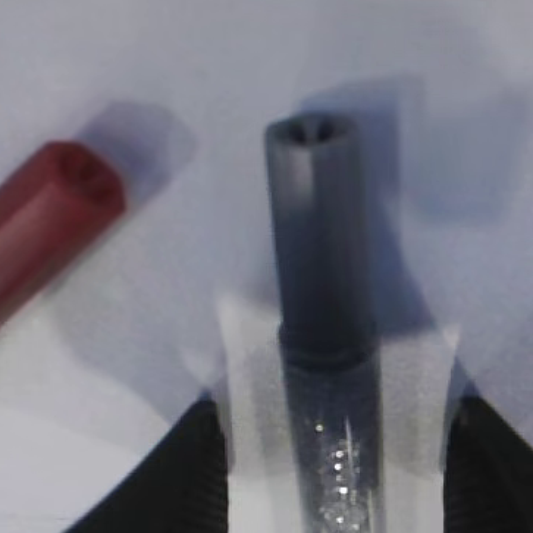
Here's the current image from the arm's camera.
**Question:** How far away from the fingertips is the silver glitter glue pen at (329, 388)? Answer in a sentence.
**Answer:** Measured at the fingertips, my distance to the silver glitter glue pen at (329, 388) is 24 millimetres.

